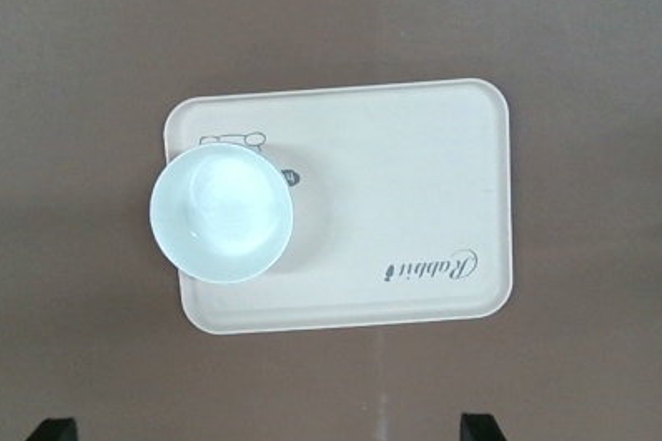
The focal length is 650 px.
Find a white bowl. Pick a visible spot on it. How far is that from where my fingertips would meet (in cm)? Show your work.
Where the fingertips would meet: pixel (272, 427), depth ≈ 16.4 cm
White bowl: pixel (220, 208), depth ≈ 57.4 cm
Forward = object depth - fingertip depth = 57.4 - 16.4 = 41.0 cm
Right of the fingertips ≈ -7.2 cm
Down from the fingertips ≈ -4.0 cm
Total distance = √(forward² + right² + down²) = √(41.0² + (-7.2)² + (-4.0)²) = 41.8 cm
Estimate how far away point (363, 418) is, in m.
0.620
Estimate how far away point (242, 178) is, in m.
0.566
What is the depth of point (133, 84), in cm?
57.2
